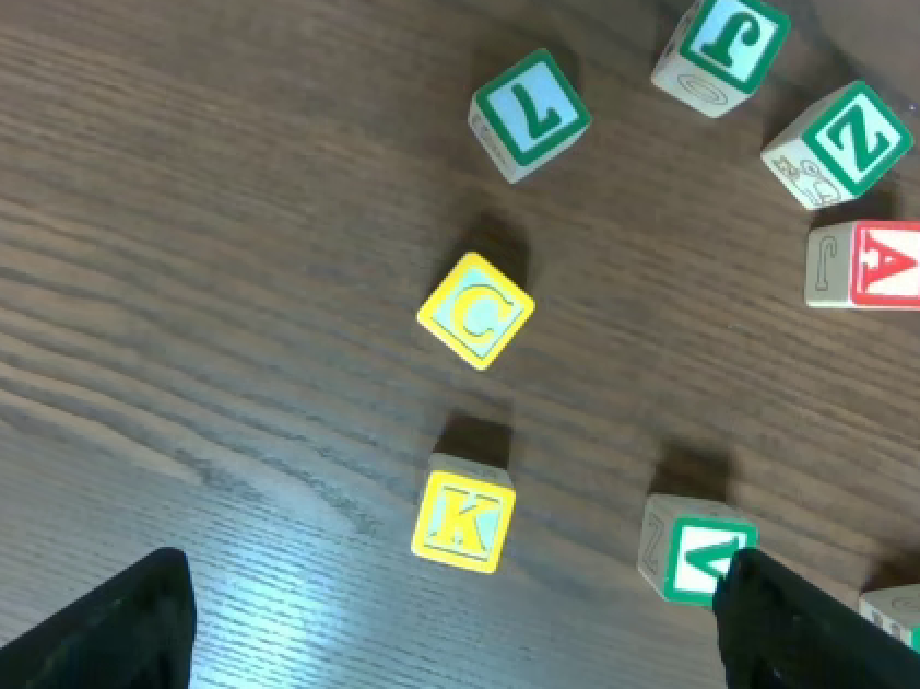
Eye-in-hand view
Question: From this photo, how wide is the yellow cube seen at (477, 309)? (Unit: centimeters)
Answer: roughly 3.0cm

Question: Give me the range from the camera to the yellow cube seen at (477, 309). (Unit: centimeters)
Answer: roughly 23.9cm

